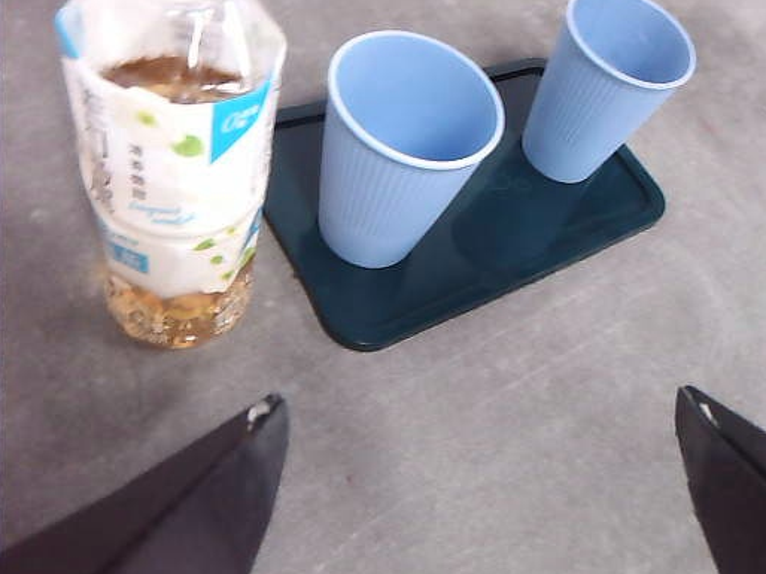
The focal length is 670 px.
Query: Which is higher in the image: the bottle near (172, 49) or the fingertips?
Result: The bottle near (172, 49).
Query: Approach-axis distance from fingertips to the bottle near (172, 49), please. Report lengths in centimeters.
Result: 9.4 cm.
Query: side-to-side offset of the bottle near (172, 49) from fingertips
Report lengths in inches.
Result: Left by 3.5 in.
